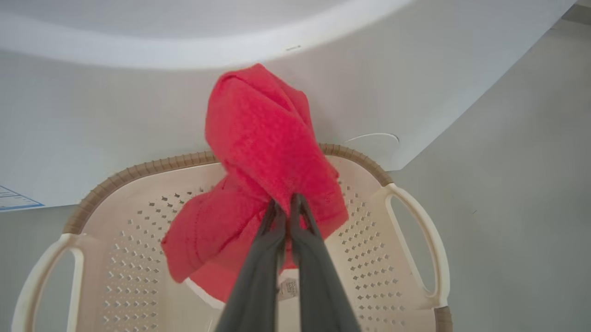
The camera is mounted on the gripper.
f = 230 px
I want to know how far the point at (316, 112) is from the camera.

24.6 cm

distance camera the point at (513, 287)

36.2 cm

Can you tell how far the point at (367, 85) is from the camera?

22.6 cm

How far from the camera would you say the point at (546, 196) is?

46.9 cm

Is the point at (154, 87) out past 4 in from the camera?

Yes

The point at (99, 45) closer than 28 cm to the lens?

Yes

